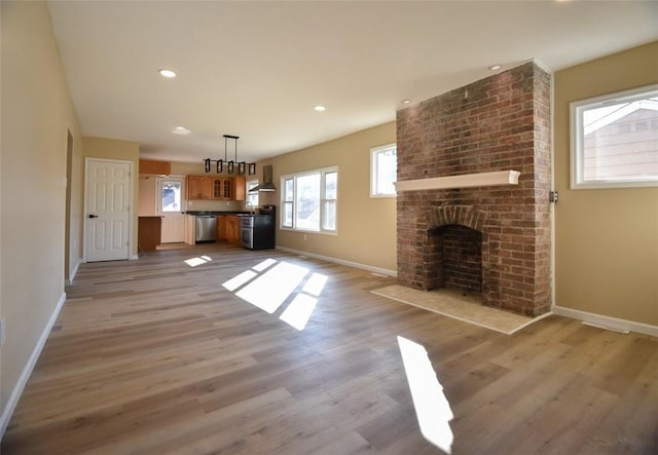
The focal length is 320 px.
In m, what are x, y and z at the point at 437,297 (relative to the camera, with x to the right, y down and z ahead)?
(1.33, 0.86, 3.93)

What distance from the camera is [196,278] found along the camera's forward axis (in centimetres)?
482

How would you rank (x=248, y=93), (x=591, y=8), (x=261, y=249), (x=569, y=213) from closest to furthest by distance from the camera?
(x=591, y=8) < (x=569, y=213) < (x=248, y=93) < (x=261, y=249)

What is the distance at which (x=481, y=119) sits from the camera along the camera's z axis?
3.61 meters

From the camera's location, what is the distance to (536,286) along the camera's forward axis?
10.4 ft

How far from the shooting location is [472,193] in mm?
3713

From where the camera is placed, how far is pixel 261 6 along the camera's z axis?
7.59 feet

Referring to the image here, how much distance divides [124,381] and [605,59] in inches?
186

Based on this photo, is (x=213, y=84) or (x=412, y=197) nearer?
(x=213, y=84)

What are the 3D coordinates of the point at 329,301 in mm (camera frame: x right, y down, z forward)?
(6, 864, 3750)

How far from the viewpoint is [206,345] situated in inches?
99.2

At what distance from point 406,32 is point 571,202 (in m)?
2.33

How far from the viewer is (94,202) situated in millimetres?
6176

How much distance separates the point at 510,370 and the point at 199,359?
7.03 feet

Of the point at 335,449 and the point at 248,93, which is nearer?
the point at 335,449

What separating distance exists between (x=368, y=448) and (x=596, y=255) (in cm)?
300

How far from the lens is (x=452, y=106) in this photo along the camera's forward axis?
3916mm

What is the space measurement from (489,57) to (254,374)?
3.40m

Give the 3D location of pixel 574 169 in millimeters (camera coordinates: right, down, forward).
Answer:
(2446, -574, 3207)

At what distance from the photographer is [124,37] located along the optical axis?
2.72m

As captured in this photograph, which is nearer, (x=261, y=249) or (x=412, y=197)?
(x=412, y=197)

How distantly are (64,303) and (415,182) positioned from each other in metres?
4.31

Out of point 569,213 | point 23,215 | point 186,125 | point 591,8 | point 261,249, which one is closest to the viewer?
point 23,215
